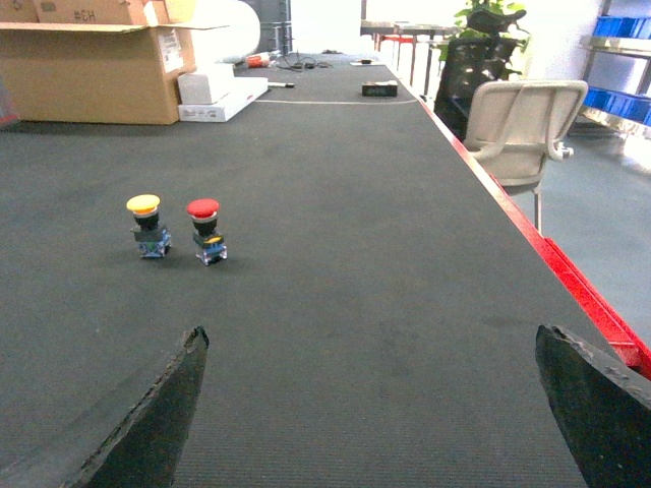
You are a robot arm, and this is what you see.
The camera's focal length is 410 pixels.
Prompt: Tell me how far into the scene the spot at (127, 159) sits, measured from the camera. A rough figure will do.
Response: 905 mm from the camera.

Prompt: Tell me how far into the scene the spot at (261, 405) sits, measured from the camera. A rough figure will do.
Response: 348 mm from the camera.

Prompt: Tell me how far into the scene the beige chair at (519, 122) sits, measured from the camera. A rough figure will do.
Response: 1555 mm from the camera.

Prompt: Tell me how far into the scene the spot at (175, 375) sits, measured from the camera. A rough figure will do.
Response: 82 mm from the camera.

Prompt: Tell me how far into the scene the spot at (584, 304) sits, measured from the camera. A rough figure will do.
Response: 475 mm from the camera.

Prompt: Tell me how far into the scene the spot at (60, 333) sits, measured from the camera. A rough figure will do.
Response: 421 mm from the camera.

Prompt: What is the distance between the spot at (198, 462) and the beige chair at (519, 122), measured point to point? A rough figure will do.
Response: Just about 1630 mm.

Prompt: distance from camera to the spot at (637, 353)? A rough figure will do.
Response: 414 mm or so.

